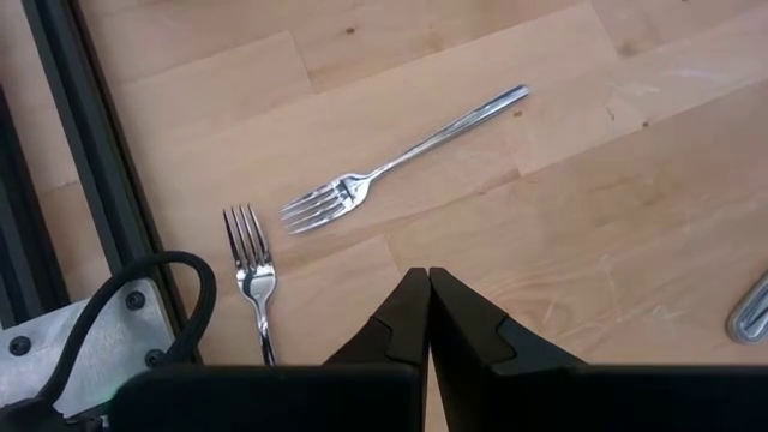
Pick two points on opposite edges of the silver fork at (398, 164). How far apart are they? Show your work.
Real span ≈ 15.4 cm
Opposite edges: (286, 224), (508, 107)
Span in the image = √((508 − 286)² + (224 − 107)²) = 251 px
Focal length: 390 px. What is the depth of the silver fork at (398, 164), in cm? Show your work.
Distance from the camera = focal length × real span / span in the image = 390 × 15.4 / 251 = 23.9 cm
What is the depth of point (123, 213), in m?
0.201
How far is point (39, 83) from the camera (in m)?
0.227
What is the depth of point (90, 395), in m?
0.181
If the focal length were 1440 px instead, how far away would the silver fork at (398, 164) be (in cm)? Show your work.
Distance from the camera = focal length × real span / span in the image = 1440 × 15.4 / 251 = 88.4 cm
